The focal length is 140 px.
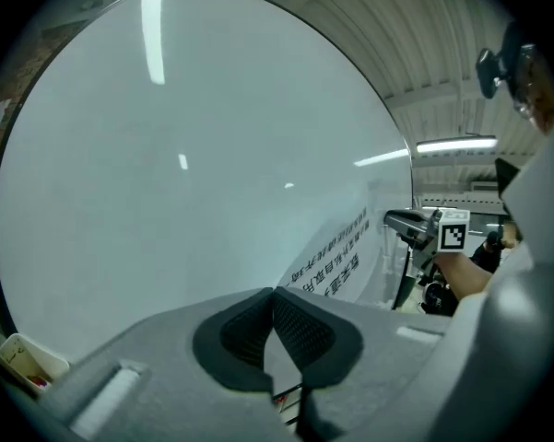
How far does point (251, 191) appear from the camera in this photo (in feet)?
0.415

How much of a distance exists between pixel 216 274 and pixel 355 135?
1.019 feet

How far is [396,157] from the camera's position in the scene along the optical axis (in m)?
0.371

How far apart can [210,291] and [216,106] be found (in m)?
0.177

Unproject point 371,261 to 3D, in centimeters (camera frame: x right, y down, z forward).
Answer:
(21.1, 8.9, 27.2)

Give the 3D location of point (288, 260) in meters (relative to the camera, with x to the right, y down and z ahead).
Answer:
(0.013, 0.045, 0.154)

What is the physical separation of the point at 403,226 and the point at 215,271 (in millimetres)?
372

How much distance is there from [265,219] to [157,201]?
9.6cm

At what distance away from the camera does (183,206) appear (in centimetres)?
9.8

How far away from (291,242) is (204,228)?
0.309 ft

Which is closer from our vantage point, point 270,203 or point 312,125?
point 270,203

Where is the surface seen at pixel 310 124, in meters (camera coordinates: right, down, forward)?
(0.044, -0.127, 0.160)

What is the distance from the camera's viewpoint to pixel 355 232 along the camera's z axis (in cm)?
22.7

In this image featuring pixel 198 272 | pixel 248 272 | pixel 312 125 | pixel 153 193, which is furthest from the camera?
pixel 312 125

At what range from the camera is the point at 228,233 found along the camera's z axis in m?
0.118

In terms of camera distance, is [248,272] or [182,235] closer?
[182,235]

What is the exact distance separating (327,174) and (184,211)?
17.5cm

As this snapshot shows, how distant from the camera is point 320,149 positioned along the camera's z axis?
171mm

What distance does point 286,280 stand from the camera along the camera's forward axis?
0.158 metres

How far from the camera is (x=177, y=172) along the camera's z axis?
0.307 feet

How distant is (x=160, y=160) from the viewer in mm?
86

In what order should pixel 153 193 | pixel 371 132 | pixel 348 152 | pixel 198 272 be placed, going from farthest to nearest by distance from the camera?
pixel 371 132 → pixel 348 152 → pixel 198 272 → pixel 153 193

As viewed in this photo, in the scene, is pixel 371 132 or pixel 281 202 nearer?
pixel 281 202
